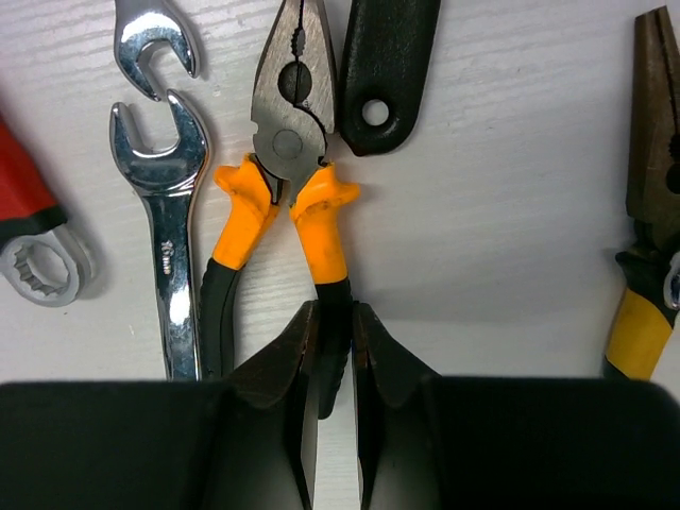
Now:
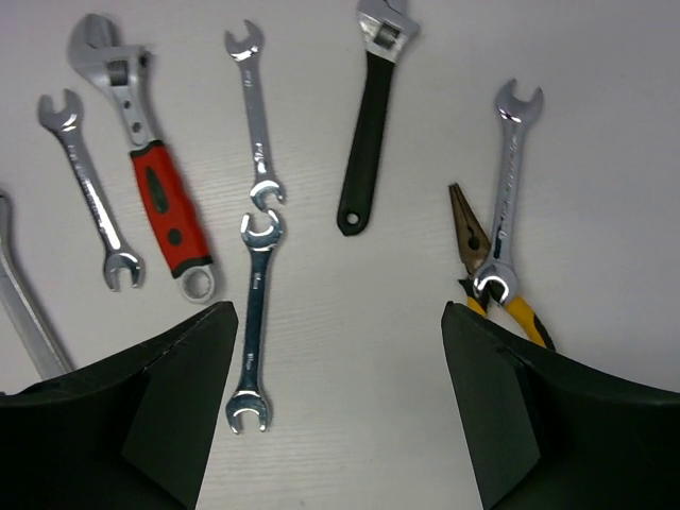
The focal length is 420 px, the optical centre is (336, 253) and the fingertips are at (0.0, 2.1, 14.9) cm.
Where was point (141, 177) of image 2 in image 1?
out of view
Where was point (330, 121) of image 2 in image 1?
out of view
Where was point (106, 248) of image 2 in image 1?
out of view
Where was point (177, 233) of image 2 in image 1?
out of view
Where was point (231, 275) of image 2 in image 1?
[114, 245]
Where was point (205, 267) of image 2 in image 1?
[48, 235]
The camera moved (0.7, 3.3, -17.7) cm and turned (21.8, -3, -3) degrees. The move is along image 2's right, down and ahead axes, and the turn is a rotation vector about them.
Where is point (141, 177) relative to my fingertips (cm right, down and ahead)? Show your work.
Same point in image 1: out of view, so can't triangulate
Depth by eye ≈ 32.3 cm
Right of the camera = (x - centre x) × depth / focal length = (141 - 336) × 32.3 / 420 = -15.0 cm
Down from the camera = (y - centre y) × depth / focal length = (177 - 253) × 32.3 / 420 = -5.8 cm
From the fingertips = (right, down, depth) - fingertips = (-15.0, -5.8, 32.3) - (0.0, 2.1, 14.9) = (-15.0, -7.9, 17.4) cm
Is that point where the fingertips would close? no
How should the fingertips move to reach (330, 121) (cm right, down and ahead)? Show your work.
Same point in image 1: out of view, so can't triangulate
Depth by eye ≈ 31.2 cm
Right of the camera = (x - centre x) × depth / focal length = (330 - 336) × 31.2 / 420 = -0.4 cm
Down from the camera = (y - centre y) × depth / focal length = (121 - 253) × 31.2 / 420 = -9.8 cm
From the fingertips = (right, down, depth) - fingertips = (-0.4, -9.8, 31.2) - (0.0, 2.1, 14.9) = (-0.4, -11.9, 16.3) cm
Is that point where the fingertips would close? no
